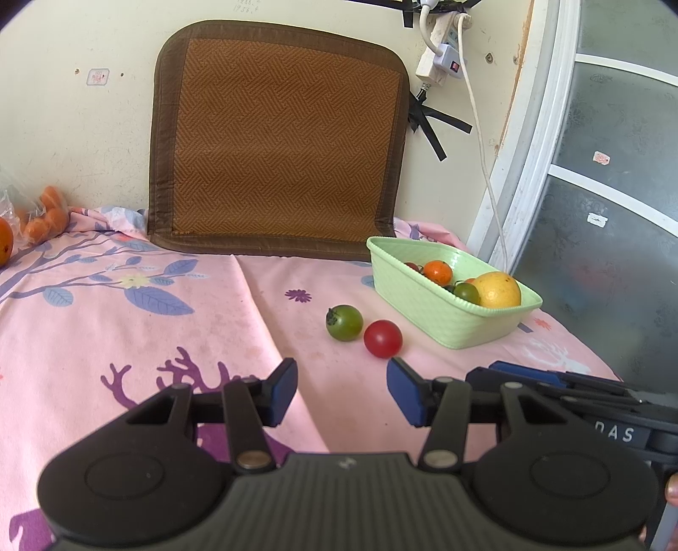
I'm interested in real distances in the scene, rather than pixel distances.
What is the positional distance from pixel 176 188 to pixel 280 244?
0.570 ft

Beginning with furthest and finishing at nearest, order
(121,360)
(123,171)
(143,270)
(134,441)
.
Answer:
(123,171), (143,270), (121,360), (134,441)

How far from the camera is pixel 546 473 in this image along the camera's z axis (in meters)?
0.05

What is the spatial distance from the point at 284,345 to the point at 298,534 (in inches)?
7.48

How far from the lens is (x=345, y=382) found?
206 mm

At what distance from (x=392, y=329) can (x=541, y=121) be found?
60.7cm

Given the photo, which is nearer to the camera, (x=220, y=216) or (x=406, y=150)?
(x=220, y=216)

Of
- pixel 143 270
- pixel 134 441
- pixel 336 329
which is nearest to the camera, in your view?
pixel 134 441

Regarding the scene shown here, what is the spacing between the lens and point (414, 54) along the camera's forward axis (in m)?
0.42

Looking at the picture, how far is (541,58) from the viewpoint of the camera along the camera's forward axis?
452 mm

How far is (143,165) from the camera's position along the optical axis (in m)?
0.35

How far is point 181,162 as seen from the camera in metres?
0.36

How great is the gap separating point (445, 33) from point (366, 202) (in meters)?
0.33

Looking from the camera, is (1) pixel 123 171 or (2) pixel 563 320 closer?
(1) pixel 123 171

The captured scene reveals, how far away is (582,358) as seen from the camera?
0.33 meters

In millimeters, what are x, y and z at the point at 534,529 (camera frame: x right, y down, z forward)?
(32, 41, 35)

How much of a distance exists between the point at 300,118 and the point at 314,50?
4.23 inches

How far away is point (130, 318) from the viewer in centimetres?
19.8

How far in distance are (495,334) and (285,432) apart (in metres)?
0.24

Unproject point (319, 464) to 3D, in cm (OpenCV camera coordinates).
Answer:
(-0.6, 3.5, 5.7)

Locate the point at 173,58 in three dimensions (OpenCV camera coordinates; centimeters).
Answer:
(-22.4, -30.2, 27.8)

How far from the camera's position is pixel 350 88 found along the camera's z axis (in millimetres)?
397

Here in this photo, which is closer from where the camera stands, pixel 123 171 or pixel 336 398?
pixel 336 398
